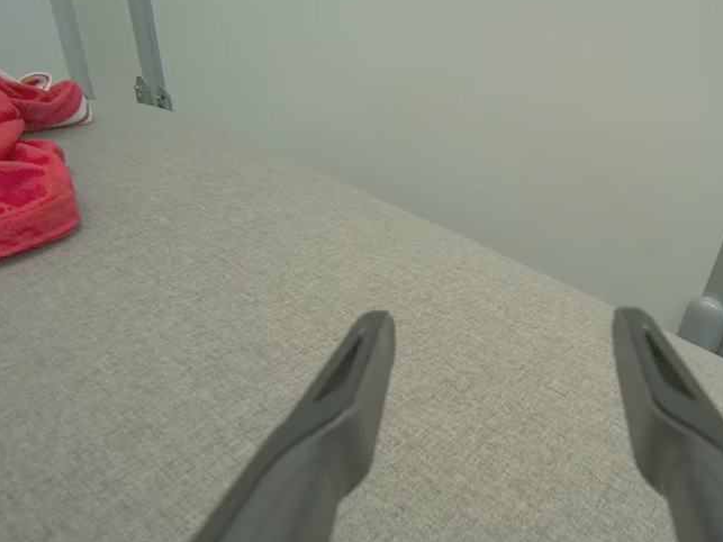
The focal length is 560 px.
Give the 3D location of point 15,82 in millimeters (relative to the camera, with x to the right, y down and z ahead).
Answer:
(-219, -121, 403)

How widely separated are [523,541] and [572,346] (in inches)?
4.00

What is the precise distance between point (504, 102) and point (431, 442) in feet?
1.441

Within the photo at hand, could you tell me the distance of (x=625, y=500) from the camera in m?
0.161

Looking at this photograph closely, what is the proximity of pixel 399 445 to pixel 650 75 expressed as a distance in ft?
1.340

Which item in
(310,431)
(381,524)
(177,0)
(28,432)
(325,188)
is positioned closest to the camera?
(310,431)

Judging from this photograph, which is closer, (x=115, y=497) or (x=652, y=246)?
(x=115, y=497)

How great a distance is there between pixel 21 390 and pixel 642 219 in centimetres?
47.4

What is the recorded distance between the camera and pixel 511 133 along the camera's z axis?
0.547 metres

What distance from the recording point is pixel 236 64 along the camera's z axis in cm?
80.3

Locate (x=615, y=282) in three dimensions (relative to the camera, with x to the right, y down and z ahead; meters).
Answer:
(0.258, 0.012, 0.528)

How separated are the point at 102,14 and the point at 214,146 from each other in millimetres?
561

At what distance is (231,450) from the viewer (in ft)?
0.600

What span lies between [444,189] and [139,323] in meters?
0.450

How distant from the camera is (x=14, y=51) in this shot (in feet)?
2.610

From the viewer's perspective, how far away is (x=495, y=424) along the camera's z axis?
0.622ft

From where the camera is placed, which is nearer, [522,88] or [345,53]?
[522,88]

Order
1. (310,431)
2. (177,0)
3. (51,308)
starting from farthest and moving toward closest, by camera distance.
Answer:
1. (177,0)
2. (51,308)
3. (310,431)

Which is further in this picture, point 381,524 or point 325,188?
point 325,188

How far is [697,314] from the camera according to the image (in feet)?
1.555

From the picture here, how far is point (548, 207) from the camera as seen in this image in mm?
549

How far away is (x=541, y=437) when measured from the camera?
0.184m

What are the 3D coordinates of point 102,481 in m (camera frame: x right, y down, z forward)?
(-0.073, 0.061, 0.176)
